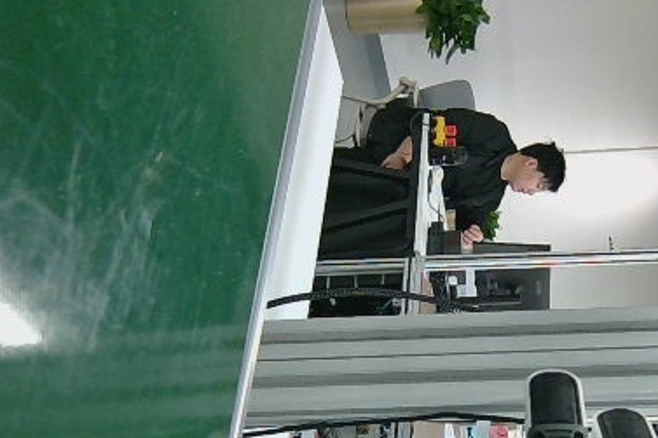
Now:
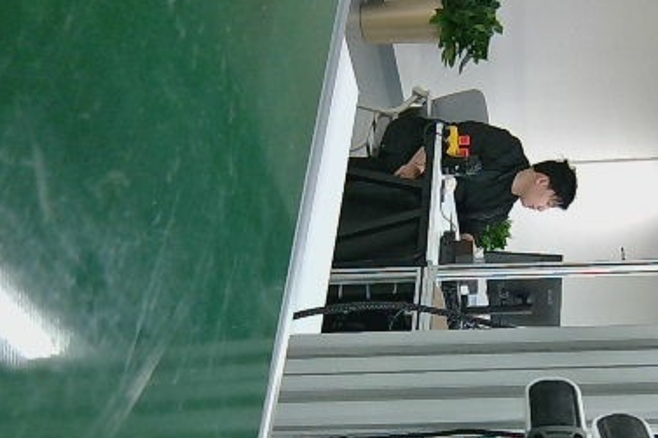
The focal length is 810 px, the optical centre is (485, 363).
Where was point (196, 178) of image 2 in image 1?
[169, 155]
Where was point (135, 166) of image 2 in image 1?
[103, 139]
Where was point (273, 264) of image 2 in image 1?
[252, 246]
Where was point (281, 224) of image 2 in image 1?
[261, 205]
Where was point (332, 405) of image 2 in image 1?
[317, 392]
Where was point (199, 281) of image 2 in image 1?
[174, 261]
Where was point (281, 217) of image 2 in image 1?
[261, 198]
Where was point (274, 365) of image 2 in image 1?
[255, 350]
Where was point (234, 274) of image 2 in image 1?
[211, 255]
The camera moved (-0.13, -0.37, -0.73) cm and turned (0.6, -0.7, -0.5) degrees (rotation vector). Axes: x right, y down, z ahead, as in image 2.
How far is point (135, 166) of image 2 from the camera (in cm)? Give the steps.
In image 1: (103, 139)
Lens distortion: small
Corrected for the turn = (103, 139) rotated by (-0.6, 0.7, 0.5) degrees = (118, 146)
Disparity in y = 146 − 166 = -20 px
Pixels from centre = 146 − 363 = -217 px
Depth = (focal length × move down − pixels from centre × move ahead) / disparity = (810 × (-0.37) − (-217) × (-0.73)) / (-20) = (-299.7 − 158.41) / (-20) = -458.11 / (-20) = 22.9 cm
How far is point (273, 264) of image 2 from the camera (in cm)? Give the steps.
In image 1: (252, 246)
Lens distortion: small
Corrected for the turn = (252, 246) rotated by (-0.6, 0.7, 0.5) degrees = (264, 253)
Disparity in y = 253 − 264 = -11 px
Pixels from centre = 253 − 363 = -110 px
Depth = (focal length × move down − pixels from centre × move ahead) / disparity = (810 × (-0.37) − (-110) × (-0.73)) / (-11) = (-299.7 − 80.3) / (-11) = -380 / (-11) = 34.5 cm
